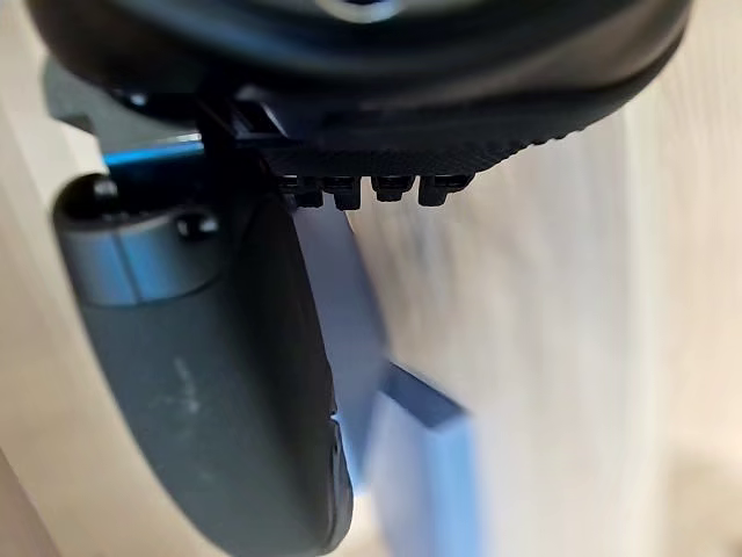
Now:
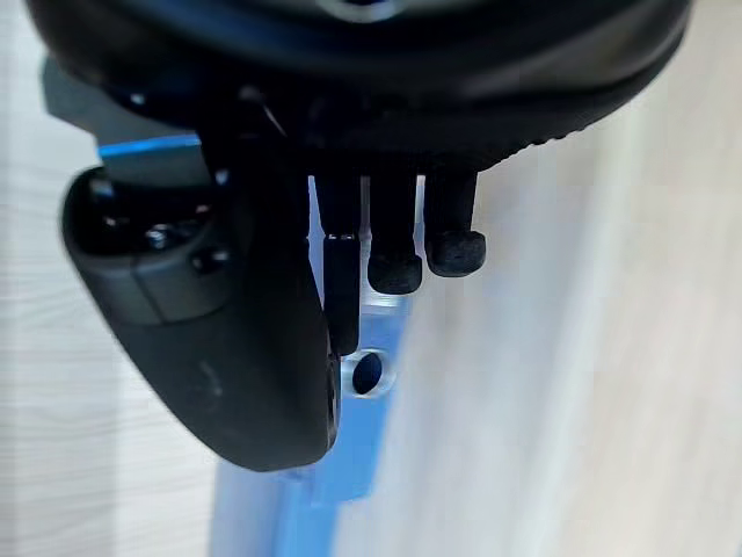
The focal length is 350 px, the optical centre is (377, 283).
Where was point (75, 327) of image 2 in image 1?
hidden
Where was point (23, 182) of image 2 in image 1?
hidden
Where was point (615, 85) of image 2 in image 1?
on the gripper
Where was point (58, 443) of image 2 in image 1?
hidden
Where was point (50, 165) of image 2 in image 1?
hidden
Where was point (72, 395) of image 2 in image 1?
hidden
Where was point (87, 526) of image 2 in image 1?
hidden
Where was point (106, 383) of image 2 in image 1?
hidden
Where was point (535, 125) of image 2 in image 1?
on the gripper
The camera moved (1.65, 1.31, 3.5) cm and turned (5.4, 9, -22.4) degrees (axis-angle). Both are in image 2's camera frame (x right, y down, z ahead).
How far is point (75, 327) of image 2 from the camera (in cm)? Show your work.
Same point in image 1: hidden, so can't triangulate
Depth by eye ~ 32.9 cm
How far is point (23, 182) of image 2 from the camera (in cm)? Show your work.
Same point in image 1: hidden, so can't triangulate
Depth by eye ~ 29.1 cm
